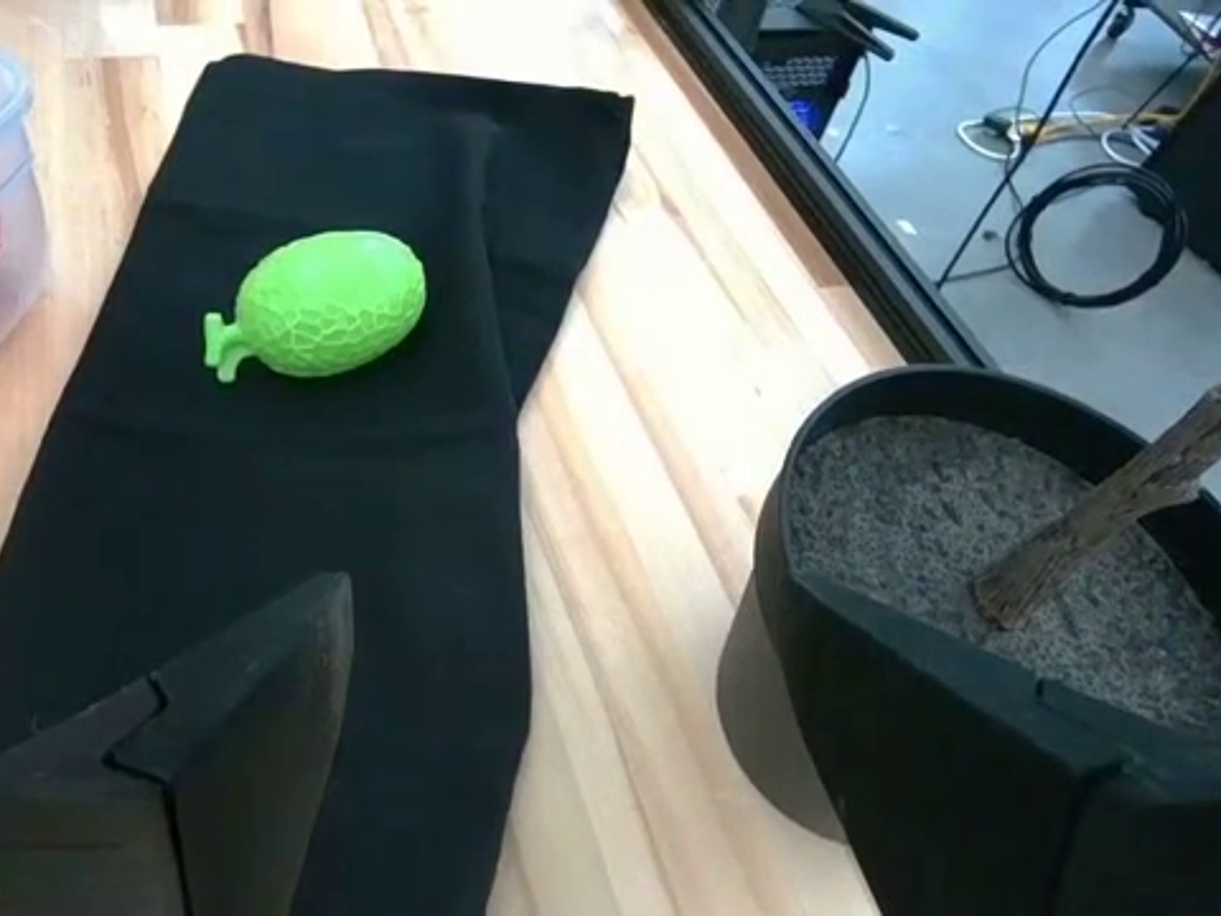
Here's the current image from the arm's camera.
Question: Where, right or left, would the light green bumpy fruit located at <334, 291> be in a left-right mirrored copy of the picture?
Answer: Right.

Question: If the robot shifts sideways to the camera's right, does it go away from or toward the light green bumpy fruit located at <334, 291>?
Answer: Away from.

